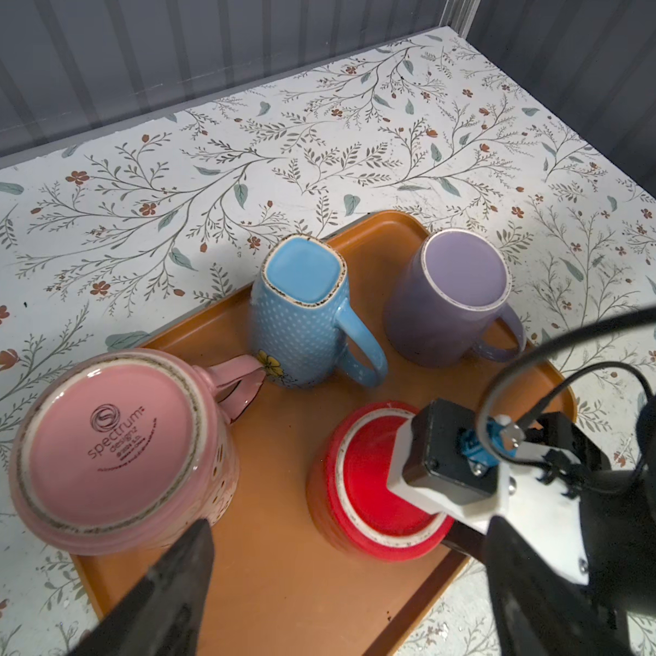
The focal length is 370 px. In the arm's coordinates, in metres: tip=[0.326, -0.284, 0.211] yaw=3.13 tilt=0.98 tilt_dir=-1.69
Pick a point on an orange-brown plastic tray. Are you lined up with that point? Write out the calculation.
Orange-brown plastic tray: pixel (298, 597)
Going straight down, the gripper lands at: (304, 546)
Gap right in the picture ~ -0.003 m
Gap up in the picture ~ -0.027 m
Picture right, in the arm's axes = (cos(yaw), sin(yaw)) = (cos(3.13), sin(3.13)) = (-1.000, 0.012)
Picture up, in the arm's axes = (-sin(yaw), cos(yaw)) = (-0.012, -1.000)
Move = gap right * picture right + gap up * picture up = -0.003 * (-1.000, 0.012) + (-0.027) * (-0.012, -1.000) = (0.003, 0.027) m
Goal = tip + move = (0.326, -0.284) + (0.003, 0.027) = (0.329, -0.257) m
Distance to move = sqrt(0.003**2 + 0.027**2) = 0.027 m
Lined up (within 0.02 m)? 0.027 >= 0.02, so no
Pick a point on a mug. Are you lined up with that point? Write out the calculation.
Mug: pixel (305, 320)
Going straight down, the gripper lands at: (304, 546)
Gap right in the picture ~ -0.009 m
Gap up in the picture ~ 0.117 m
Picture right, in the arm's axes = (cos(yaw), sin(yaw)) = (cos(3.13), sin(3.13)) = (-1.000, 0.012)
Picture up, in the arm's axes = (-sin(yaw), cos(yaw)) = (-0.012, -1.000)
Move = gap right * picture right + gap up * picture up = -0.009 * (-1.000, 0.012) + 0.117 * (-0.012, -1.000) = (0.008, -0.117) m
Goal = tip + move = (0.326, -0.284) + (0.008, -0.117) = (0.334, -0.401) m
Distance to move = sqrt(0.008**2 + (-0.117)**2) = 0.117 m
Lined up (within 0.02 m)? 0.117 >= 0.02, so no
